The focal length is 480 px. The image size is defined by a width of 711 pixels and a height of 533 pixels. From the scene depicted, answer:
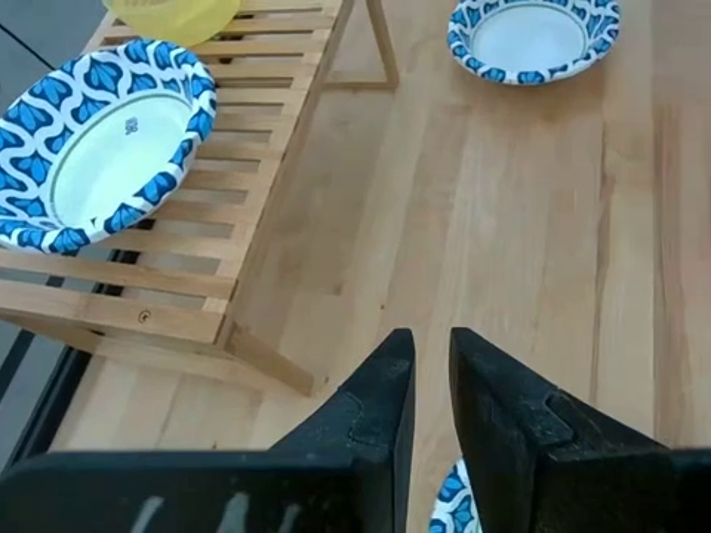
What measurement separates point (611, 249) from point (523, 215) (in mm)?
86

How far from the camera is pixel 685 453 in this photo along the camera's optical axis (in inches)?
1.33

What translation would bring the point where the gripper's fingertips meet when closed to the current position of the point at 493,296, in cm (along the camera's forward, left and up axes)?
(32.5, -10.9, -0.8)

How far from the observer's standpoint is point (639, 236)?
0.416m

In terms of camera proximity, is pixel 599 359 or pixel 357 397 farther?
pixel 599 359

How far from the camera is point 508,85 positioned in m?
0.530

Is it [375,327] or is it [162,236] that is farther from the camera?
[375,327]

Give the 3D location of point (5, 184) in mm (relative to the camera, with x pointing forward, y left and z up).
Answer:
(369, 256, 60)

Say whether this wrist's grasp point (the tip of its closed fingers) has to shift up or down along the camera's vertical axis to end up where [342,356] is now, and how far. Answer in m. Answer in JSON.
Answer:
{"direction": "down", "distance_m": 0.064}

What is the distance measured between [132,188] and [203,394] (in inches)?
8.06

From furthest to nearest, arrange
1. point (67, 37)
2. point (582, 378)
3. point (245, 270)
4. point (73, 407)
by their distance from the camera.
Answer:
point (67, 37), point (73, 407), point (582, 378), point (245, 270)

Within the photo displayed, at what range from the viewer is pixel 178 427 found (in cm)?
46.3

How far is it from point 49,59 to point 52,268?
8.263ft

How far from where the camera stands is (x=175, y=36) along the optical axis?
0.412 meters

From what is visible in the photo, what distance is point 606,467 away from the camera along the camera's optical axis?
0.043 metres

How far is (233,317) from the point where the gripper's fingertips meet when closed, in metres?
0.229

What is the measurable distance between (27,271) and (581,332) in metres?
0.452

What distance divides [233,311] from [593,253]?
1.040ft

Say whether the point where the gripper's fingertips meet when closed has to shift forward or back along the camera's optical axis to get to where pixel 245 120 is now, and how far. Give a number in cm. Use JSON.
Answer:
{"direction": "forward", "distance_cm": 26.8}

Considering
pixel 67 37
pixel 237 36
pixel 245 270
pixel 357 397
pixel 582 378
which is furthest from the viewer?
pixel 67 37

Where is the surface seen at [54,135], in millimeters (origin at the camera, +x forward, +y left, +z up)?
(400, 240, 105)

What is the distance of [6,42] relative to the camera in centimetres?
250.6

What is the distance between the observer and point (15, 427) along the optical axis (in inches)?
59.90

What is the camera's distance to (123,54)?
1.294 ft

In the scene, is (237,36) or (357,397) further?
(237,36)

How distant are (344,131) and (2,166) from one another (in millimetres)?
327

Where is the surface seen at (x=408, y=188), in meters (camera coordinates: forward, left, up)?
(0.510, -0.057, 0.083)
